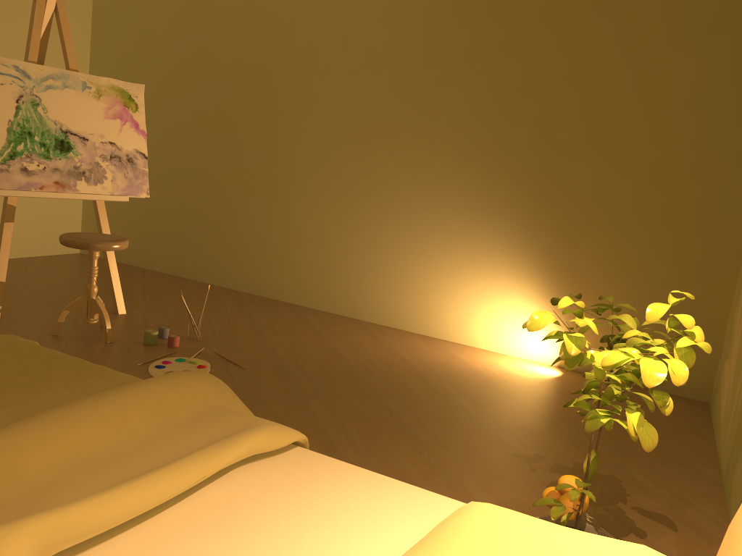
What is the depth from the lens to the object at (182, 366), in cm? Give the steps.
Edges: (148, 368), (209, 363)
Actual span across the line of sight ≈ 30.7 cm
Apparent span = √((209 − 148)² + (368 − 363)²) = 61 px
Focal length ≈ 640 px
Distance = focal length × actual span / apparent span = 640 × 30.7 / 61 = 322.1 cm
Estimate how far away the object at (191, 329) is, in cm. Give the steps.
Edges: (201, 313), (200, 340)
Actual span across the line of sight ≈ 15.9 cm
Apparent span = √((201 − 200)² + (340 − 313)²) = 27 px
Distance = focal length × actual span / apparent span = 640 × 15.9 / 27 = 376.9 cm
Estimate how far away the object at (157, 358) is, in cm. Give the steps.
Edges: (137, 364), (176, 350)
Actual span across the line of sight ≈ 21.5 cm
Apparent span = √((176 − 137)² + (364 − 350)²) = 41 px
Distance = focal length × actual span / apparent span = 640 × 21.5 / 41 = 335.6 cm
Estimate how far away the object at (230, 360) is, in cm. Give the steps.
Edges: (214, 352), (245, 369)
Actual span across the line of sight ≈ 18.8 cm
Apparent span = √((245 − 214)² + (369 − 352)²) = 35 px
Distance = focal length × actual span / apparent span = 640 × 18.8 / 35 = 343.8 cm
